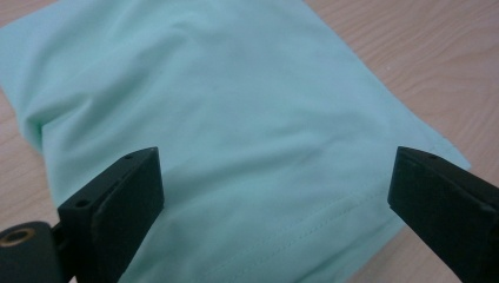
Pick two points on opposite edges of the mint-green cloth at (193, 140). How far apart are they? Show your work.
Physical span ≈ 21.8 cm
Opposite edges: (28, 140), (446, 140)
Apparent span = 446 - 28 = 418 px
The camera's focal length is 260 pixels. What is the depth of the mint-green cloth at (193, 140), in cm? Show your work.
Depth = focal length · physical span / apparent span = 260 · 21.8 / 418 = 13.6 cm
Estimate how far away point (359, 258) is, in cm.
11.3
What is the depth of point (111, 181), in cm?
6.9
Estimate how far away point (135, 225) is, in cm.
7.6
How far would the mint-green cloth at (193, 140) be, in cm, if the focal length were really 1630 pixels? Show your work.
Depth = focal length · physical span / apparent span = 1630 · 21.8 / 418 = 85.0 cm
